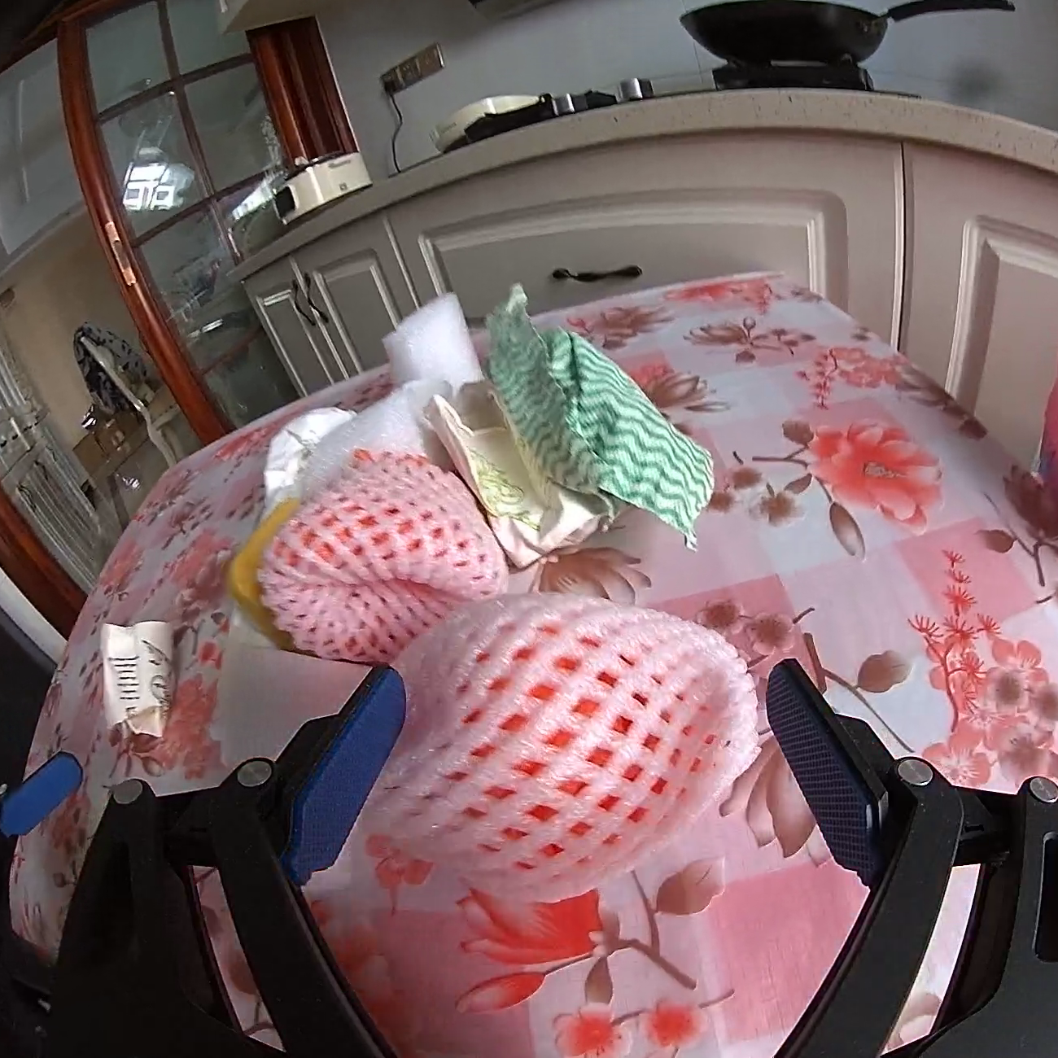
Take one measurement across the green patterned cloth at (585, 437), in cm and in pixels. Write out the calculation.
Real size ≈ 5.1 cm
Edge pixels: (551, 480), (632, 380)
Size in the image = √((632 - 551)² + (480 - 380)²) = 129 px
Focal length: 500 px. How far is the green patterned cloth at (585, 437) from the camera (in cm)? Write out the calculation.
Distance = focal length · real size / size in the image = 500 · 5.1 / 129 = 19.8 cm
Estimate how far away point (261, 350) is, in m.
1.325
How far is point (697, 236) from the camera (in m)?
0.471
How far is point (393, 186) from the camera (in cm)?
57.0
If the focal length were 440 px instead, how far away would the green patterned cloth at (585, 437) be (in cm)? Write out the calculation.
Distance = focal length · real size / size in the image = 440 · 5.1 / 129 = 17.4 cm
